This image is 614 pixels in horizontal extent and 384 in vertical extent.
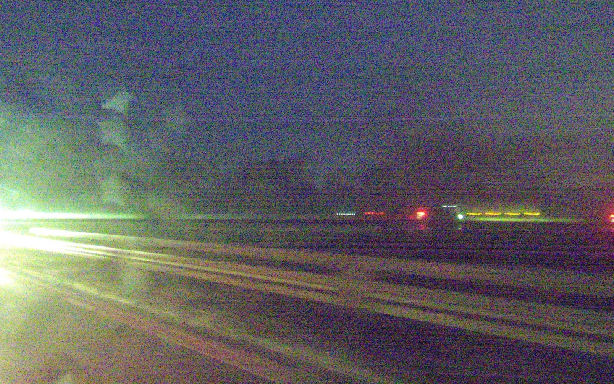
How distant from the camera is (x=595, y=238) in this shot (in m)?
9.16

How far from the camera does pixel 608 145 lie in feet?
25.6

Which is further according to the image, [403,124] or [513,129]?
[513,129]

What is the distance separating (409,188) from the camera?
8.28 m

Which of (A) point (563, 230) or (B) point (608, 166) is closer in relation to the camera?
(B) point (608, 166)

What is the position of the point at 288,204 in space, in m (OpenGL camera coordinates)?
(-3.72, -2.51, -78.37)

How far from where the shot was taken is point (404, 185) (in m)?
8.56

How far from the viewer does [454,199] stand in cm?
828

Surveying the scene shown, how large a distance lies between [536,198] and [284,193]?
7179 cm

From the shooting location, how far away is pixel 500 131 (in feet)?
26.8

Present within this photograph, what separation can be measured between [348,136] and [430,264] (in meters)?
3.15

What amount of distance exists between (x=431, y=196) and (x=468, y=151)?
4.14ft

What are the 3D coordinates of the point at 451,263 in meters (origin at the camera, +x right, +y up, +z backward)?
(3.06, -1.48, -8.20)

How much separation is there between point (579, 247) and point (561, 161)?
2.84 m

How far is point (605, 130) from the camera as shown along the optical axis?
7481mm

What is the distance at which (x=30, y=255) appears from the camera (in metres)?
11.0

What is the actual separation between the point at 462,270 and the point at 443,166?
232cm

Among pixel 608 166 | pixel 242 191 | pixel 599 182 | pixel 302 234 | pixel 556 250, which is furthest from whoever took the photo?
pixel 242 191

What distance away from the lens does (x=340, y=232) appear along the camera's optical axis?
83.1ft

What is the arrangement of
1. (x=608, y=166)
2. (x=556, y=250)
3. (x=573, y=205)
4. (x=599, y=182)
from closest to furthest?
(x=608, y=166) → (x=573, y=205) → (x=556, y=250) → (x=599, y=182)

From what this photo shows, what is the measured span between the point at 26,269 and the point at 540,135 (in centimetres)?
1138

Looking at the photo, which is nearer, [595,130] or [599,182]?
[595,130]

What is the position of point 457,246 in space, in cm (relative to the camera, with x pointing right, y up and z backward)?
(291, -103, -749)
